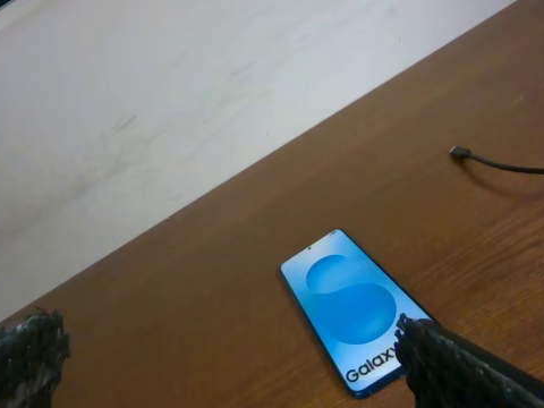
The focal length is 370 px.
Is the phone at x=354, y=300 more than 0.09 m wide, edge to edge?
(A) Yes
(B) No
(B) No
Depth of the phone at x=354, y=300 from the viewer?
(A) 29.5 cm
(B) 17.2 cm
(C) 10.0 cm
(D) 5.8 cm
(A) 29.5 cm
